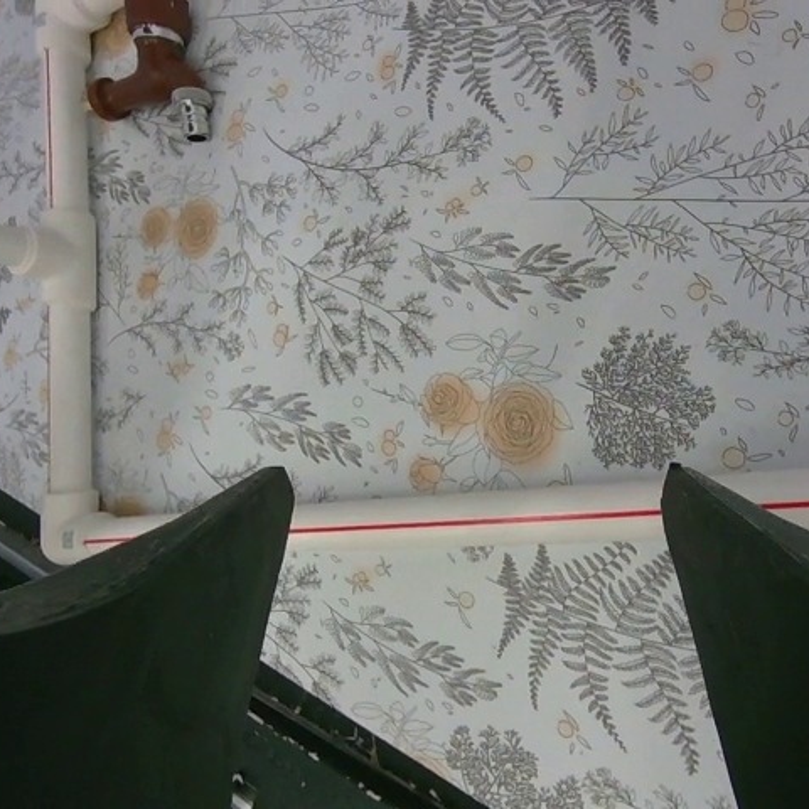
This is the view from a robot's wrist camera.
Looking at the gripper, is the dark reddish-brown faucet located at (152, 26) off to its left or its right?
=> Hmm, left.
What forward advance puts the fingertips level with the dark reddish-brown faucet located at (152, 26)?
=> The dark reddish-brown faucet located at (152, 26): 14.5 inches.
